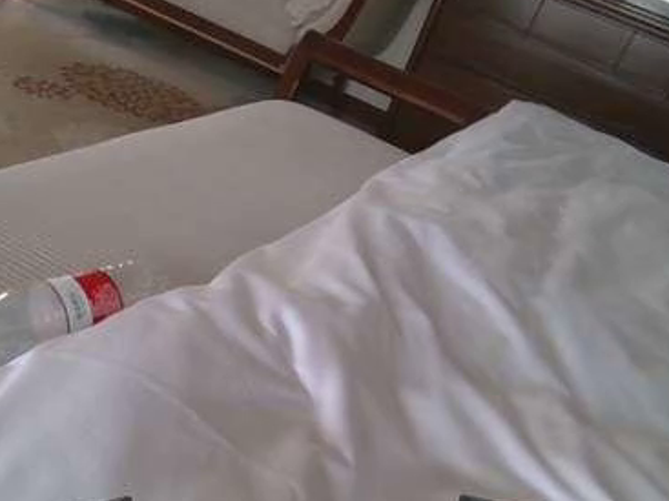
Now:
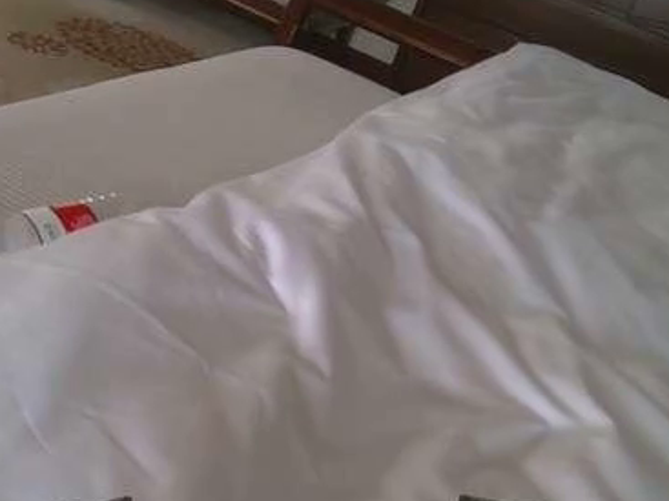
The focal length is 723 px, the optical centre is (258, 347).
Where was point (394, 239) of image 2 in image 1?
[405, 318]
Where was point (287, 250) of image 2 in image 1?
[308, 336]
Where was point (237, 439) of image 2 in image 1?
out of view
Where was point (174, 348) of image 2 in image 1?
[212, 442]
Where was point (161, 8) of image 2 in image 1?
[162, 54]
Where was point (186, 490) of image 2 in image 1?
out of view
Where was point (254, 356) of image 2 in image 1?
[284, 446]
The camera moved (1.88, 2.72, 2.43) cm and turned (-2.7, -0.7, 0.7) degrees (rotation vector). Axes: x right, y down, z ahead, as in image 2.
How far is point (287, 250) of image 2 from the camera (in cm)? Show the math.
Match in image 1: (308, 336)
Lens distortion: small
Without the rotation = (308, 336) rotated by (2.7, 0.7, -0.7) degrees = (317, 301)
Shift in y = 301 − 250 = 51 px
Pixels from centre = 301 − 347 = -46 px
Depth = (focal length × move down − pixels from centre × move ahead) / shift = (723 × 2.72 − (-46) × 2.43) / 51 = (1966.56 − (-111.78)) / 51 = 2078.34 / 51 = 40.8 cm
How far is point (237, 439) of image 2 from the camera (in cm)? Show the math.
Match in image 1: out of view, so can't triangulate
Depth by eye ≈ 27.4 cm
